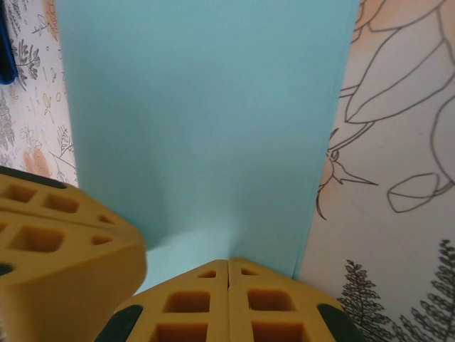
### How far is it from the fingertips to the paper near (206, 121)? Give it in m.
~0.05 m.

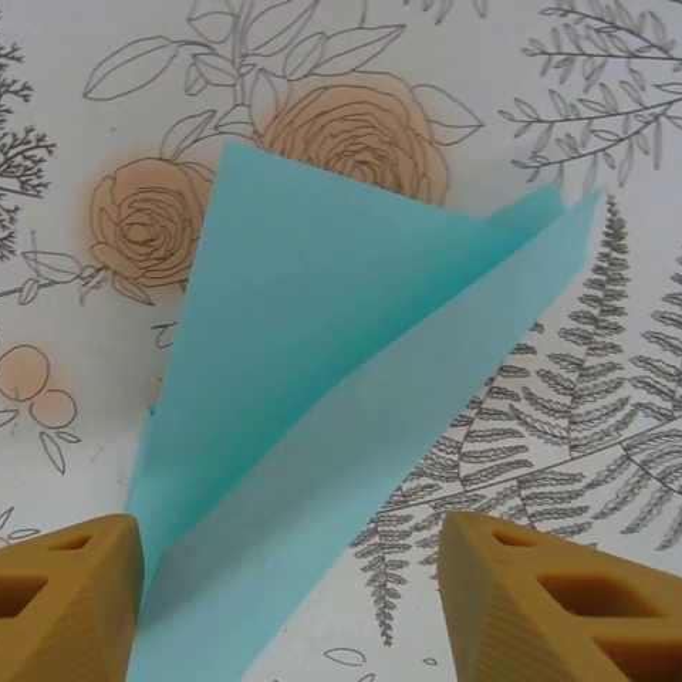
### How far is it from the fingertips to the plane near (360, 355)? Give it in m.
~0.04 m.

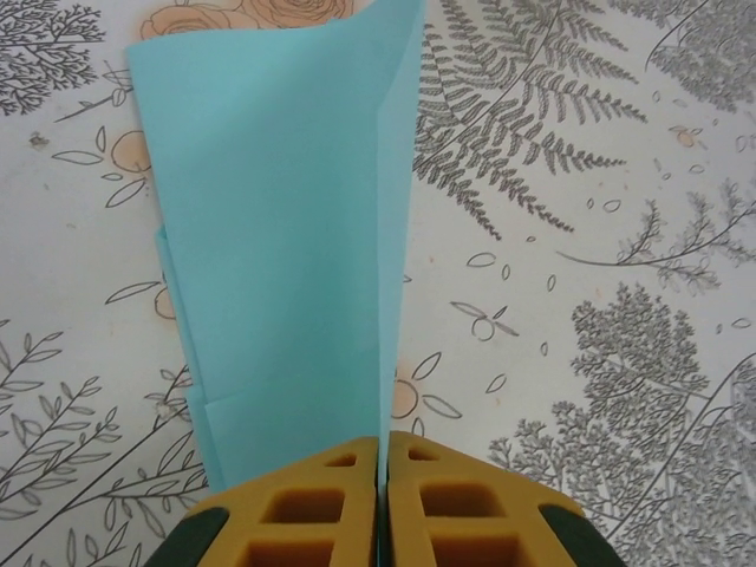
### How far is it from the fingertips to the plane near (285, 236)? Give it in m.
~0.06 m.

